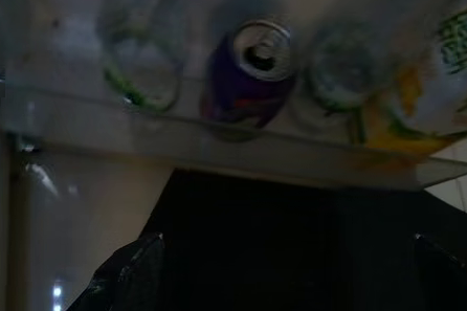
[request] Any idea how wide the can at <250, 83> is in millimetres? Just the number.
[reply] 65
